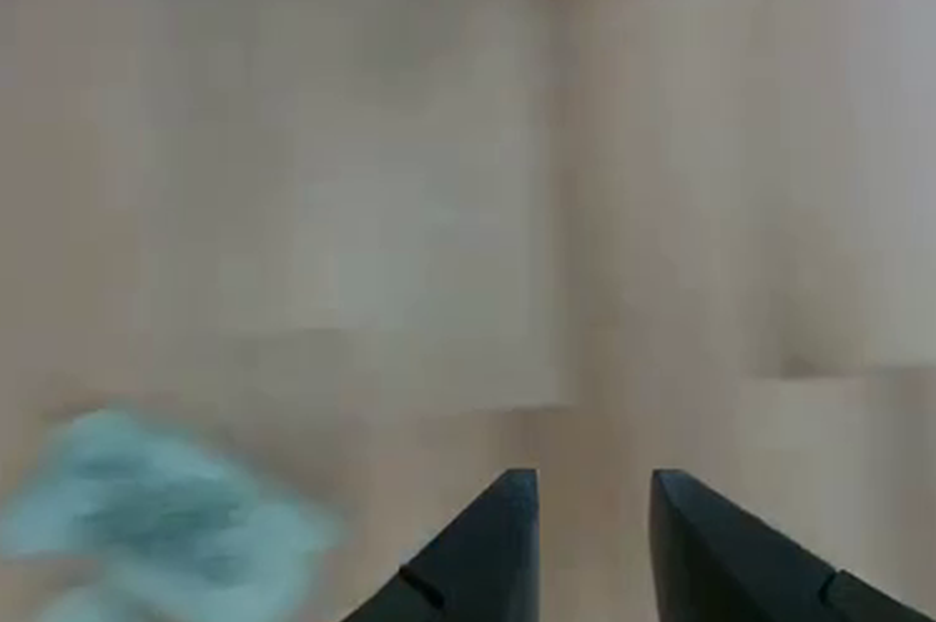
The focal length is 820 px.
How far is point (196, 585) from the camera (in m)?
0.160
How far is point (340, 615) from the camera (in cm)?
16.7
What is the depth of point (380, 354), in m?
0.169
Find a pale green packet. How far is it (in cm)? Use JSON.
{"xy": [207, 540], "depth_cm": 16.0}
